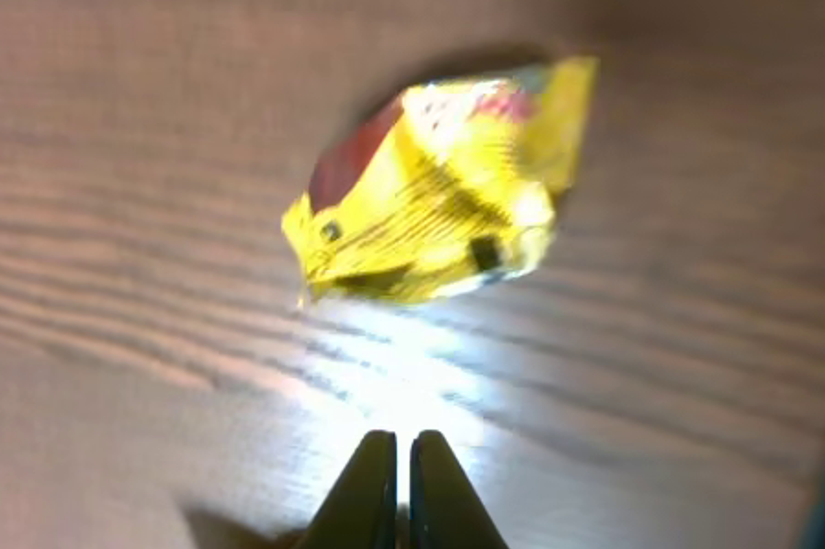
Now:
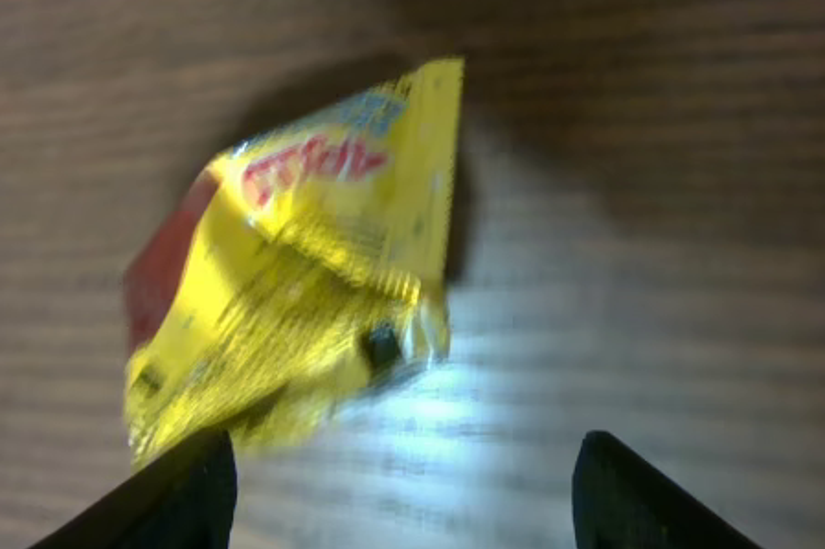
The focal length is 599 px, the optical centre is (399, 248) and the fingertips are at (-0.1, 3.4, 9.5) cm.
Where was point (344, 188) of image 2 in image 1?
[502, 127]
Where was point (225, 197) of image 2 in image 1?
[407, 119]
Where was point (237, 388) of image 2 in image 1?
[392, 250]
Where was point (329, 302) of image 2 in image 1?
[462, 210]
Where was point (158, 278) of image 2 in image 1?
[352, 161]
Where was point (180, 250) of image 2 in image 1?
[372, 146]
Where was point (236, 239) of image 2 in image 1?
[407, 150]
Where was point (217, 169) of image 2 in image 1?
[406, 99]
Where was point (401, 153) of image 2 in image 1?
[546, 114]
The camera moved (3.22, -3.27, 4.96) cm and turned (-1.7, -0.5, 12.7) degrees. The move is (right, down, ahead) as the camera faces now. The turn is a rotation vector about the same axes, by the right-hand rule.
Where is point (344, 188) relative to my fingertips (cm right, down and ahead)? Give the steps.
Match in image 1: (502, 127)
Lens distortion: small
Corrected for the turn = (502, 127) rotated by (1.7, 0.5, -12.7) degrees = (477, 88)
Shift in x = 477 - 344 = 133 px
Pixels from centre = 477 - 399 = 78 px
Depth = (focal length · move right - pixels from centre · move ahead) / shift = (599 · 3.22 - 78 · 4.96) / 133 = (1928.78 - 386.88) / 133 = 1541.9 / 133 = 11.6 cm
Right of the camera = (x - centre x) · depth / focal length = (344 - 399) · 11.6 / 599 = -1.1 cm
Down from the camera = (y - centre y) · depth / focal length = (188 - 248) · 11.6 / 599 = -1.2 cm
Offset = (right, down, depth) - fingertips = (-1.1, -1.2, 11.6) - (-0.1, 3.4, 9.5) = (-1.0, -4.6, 2.1) cm
Between the fingers? no
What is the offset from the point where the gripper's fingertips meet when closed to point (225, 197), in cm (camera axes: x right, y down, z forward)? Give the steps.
Match in image 1: (407, 119)
Lens distortion: small
Corrected for the turn = (407, 119) rotated by (1.7, 0.5, -12.7) degrees = (382, 101)
Shift in x = 382 - 225 = 157 px
Pixels from centre = 382 - 399 = -17 px
Depth = (focal length · move right - pixels from centre · move ahead) / shift = (599 · 3.22 - (-17) · 4.96) / 157 = (1928.78 - (-84.32)) / 157 = 2013.1 / 157 = 12.8 cm
Right of the camera = (x - centre x) · depth / focal length = (225 - 399) · 12.8 / 599 = -3.7 cm
Down from the camera = (y - centre y) · depth / focal length = (197 - 248) · 12.8 / 599 = -1.1 cm
Offset = (right, down, depth) - fingertips = (-3.7, -1.1, 12.8) - (-0.1, 3.4, 9.5) = (-3.6, -4.5, 3.3) cm
Between the fingers? no
